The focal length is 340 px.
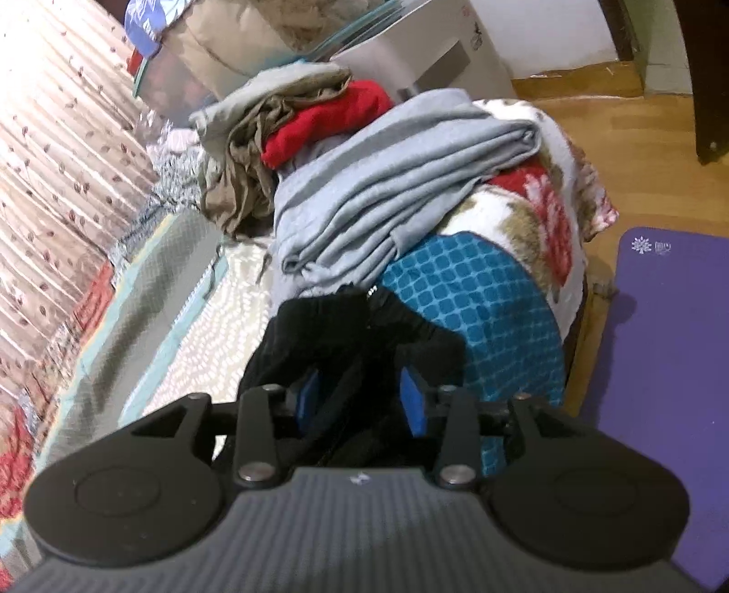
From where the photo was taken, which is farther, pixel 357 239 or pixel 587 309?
pixel 587 309

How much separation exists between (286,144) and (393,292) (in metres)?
0.246

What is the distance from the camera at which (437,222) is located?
0.278m

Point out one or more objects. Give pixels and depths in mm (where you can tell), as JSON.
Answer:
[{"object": "patterned curtain", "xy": [54, 137]}, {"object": "red garment", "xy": [328, 119], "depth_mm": 394}, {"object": "black pants", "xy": [328, 329]}, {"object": "blue checked blanket", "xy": [478, 310], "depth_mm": 232}, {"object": "purple mat", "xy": [660, 365]}]

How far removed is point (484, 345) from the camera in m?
0.224

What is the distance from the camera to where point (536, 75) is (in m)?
1.159

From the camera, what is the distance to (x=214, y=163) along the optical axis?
1.376 ft

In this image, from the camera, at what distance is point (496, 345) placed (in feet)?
0.748

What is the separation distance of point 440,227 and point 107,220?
141.5 centimetres

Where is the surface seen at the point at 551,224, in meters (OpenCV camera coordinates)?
(0.183, -0.066, 0.282)

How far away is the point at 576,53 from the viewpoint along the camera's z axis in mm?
958

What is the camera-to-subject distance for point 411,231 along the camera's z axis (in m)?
0.277

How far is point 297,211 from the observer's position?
13.24 inches

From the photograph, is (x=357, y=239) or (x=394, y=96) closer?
(x=357, y=239)

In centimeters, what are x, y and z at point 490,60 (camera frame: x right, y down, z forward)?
(33.0, -57.9, 66.2)

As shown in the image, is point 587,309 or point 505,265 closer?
point 505,265

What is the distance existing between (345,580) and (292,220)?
32.2 cm

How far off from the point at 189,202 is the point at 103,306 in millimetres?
386
